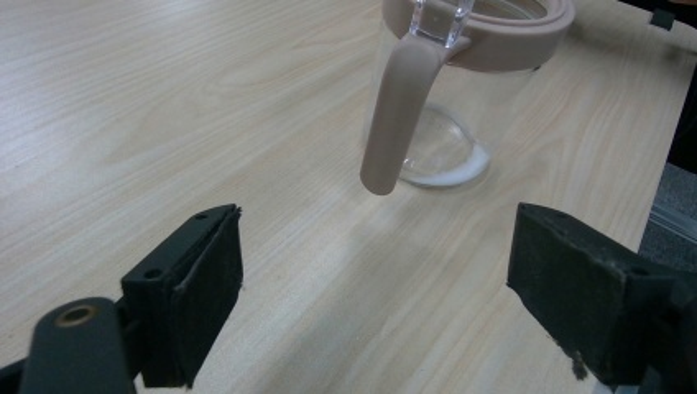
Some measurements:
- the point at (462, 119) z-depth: 16.6 cm.
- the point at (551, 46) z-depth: 13.9 cm.
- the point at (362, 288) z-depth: 16.0 cm.
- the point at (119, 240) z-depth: 16.1 cm.
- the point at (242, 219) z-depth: 17.6 cm.
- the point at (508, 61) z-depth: 13.6 cm.
